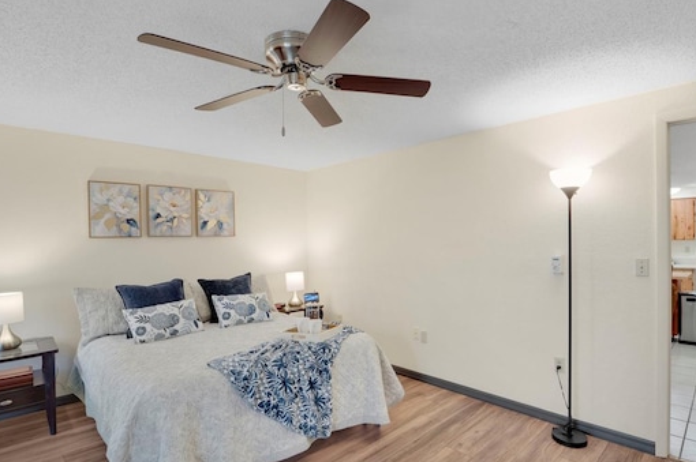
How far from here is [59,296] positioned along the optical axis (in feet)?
11.5

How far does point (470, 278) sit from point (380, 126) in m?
1.53

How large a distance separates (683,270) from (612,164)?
13.9ft

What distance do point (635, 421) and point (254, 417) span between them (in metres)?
2.45

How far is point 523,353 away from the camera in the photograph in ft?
9.87

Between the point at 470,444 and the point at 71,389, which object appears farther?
the point at 71,389

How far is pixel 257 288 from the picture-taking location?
13.8ft

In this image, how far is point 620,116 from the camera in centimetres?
254

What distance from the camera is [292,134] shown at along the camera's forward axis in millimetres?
3498

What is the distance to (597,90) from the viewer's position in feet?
7.96

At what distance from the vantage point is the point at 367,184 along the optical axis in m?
4.35

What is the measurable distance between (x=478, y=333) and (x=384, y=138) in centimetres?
194

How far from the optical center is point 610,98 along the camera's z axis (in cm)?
256

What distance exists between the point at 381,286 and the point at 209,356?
2.08 m

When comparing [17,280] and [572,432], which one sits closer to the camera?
[572,432]

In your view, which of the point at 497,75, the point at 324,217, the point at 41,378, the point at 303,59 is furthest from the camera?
the point at 324,217

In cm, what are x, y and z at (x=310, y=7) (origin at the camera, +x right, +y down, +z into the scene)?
(-15, -92, 164)

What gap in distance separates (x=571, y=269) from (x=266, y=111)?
8.14 ft

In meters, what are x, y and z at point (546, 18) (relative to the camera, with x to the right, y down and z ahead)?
(0.87, -0.93, 1.67)

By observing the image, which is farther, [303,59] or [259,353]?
[259,353]

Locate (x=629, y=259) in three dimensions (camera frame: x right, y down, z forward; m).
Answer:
(1.89, 0.19, 2.48)

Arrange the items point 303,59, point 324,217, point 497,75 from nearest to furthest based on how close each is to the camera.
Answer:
point 303,59, point 497,75, point 324,217

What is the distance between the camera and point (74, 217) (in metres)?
3.59
